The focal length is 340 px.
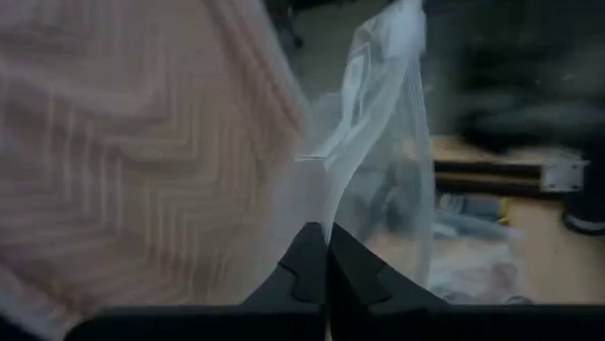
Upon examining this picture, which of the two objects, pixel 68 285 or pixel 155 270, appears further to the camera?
pixel 155 270

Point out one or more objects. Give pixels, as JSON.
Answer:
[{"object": "clear crinkly bag", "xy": [383, 145]}]

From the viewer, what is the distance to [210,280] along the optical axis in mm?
1141

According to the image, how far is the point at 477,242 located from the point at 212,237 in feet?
2.76

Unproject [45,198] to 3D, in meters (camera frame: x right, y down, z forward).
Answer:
(-0.588, 0.065, 0.745)

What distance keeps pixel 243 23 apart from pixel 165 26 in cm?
31.8

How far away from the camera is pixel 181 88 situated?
1035mm

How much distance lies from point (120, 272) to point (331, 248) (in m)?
0.98

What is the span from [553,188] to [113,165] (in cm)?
99.1

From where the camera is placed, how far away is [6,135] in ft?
2.26

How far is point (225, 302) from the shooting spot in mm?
1205

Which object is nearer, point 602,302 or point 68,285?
point 602,302

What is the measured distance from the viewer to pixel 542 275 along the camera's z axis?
20.11 inches

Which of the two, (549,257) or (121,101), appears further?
(121,101)

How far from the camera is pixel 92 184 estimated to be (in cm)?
83.0

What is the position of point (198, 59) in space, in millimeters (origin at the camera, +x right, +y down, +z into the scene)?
(-340, -362, 1092)

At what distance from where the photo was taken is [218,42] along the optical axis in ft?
3.81

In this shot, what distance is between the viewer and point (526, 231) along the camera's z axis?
1.882ft
